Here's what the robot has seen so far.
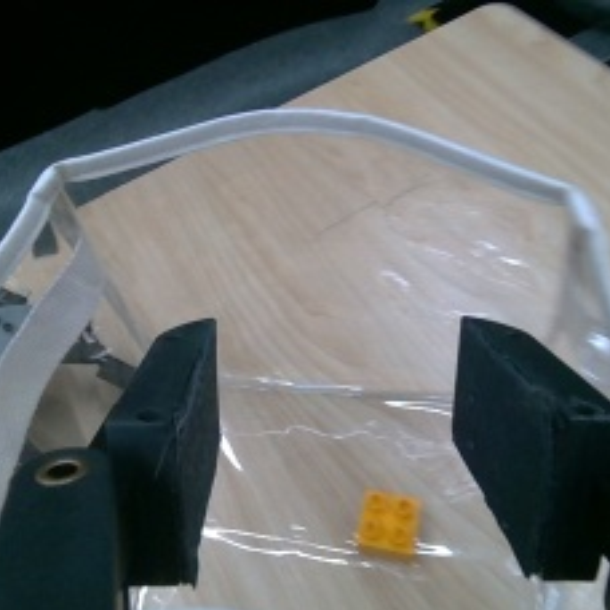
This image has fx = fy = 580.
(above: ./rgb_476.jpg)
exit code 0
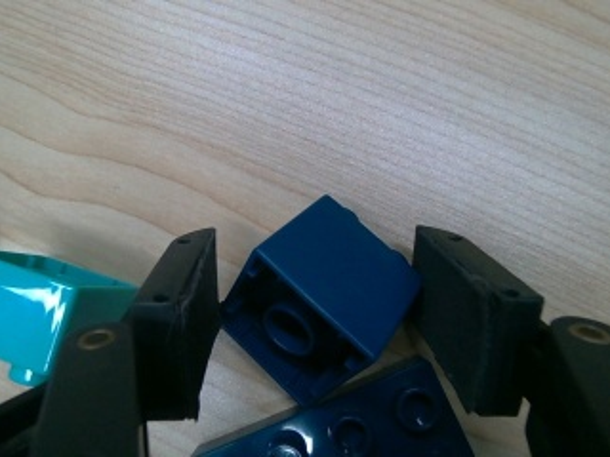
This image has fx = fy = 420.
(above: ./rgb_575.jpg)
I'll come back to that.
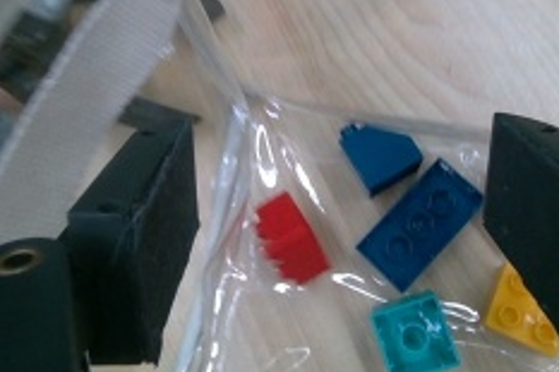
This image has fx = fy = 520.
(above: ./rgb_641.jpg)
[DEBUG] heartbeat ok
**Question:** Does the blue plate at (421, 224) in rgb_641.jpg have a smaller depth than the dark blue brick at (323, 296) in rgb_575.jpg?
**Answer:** No

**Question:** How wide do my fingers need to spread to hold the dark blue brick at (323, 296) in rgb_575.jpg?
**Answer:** Roughly 36mm

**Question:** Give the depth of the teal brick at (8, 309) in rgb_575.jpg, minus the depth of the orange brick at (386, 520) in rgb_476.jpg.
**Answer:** -237mm

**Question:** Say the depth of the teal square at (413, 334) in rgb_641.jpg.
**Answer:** Roughly 235mm

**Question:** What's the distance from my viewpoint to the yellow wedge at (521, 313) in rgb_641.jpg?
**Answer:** Roughly 231mm

